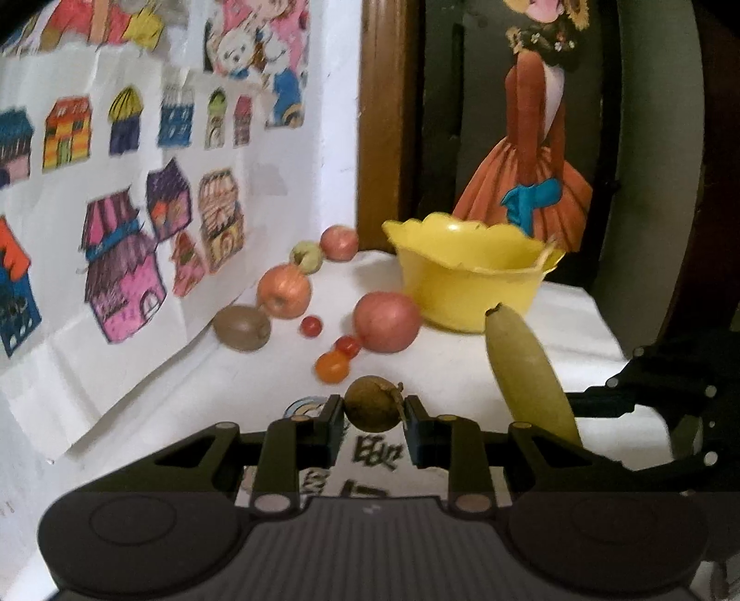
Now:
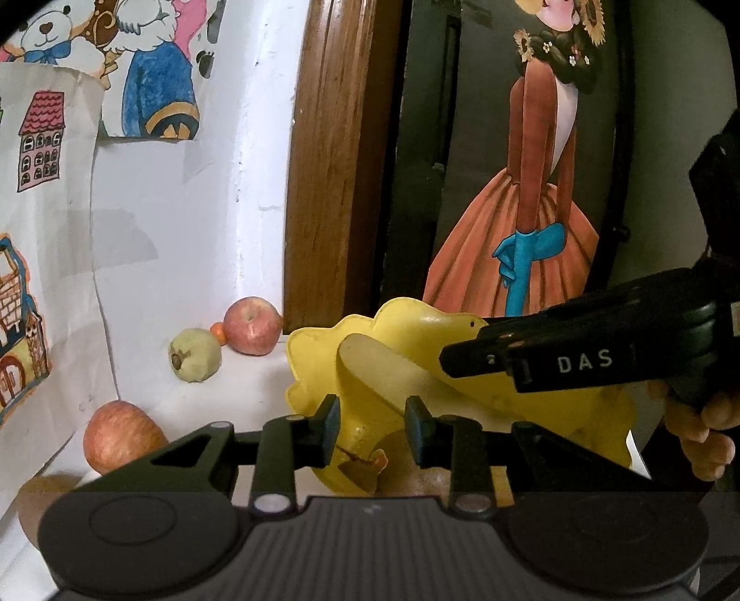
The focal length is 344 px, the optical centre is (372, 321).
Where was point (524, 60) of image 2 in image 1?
[515, 52]
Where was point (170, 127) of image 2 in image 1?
[293, 119]
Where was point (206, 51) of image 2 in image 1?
[304, 71]
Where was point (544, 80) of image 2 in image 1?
[533, 66]
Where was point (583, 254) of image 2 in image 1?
[579, 204]
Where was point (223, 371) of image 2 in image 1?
[323, 269]
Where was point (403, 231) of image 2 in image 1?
[431, 186]
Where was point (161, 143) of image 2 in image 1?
[289, 128]
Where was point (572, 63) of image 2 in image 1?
[558, 48]
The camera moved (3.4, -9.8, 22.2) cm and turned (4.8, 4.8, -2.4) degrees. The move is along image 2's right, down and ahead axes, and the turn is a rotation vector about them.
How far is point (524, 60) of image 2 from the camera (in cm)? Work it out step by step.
In image 1: (515, 52)
Lens distortion: too large to triangulate
Depth ≈ 52.8 cm
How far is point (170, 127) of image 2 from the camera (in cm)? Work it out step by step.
In image 1: (293, 119)
Lens distortion: too large to triangulate
Depth ≈ 23.0 cm
